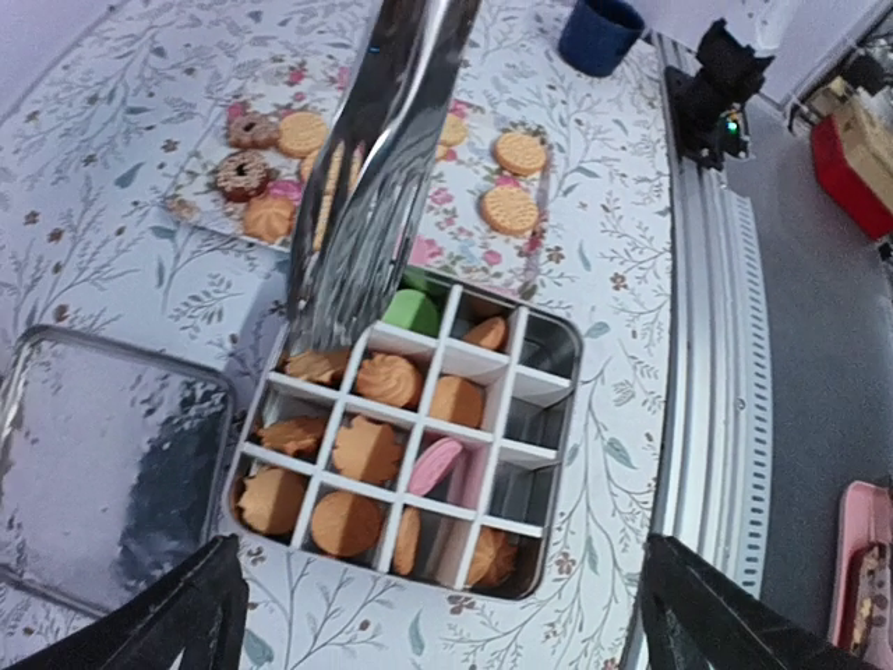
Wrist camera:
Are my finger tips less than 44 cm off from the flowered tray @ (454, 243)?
Yes.
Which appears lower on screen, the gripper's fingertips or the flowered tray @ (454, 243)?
The gripper's fingertips.
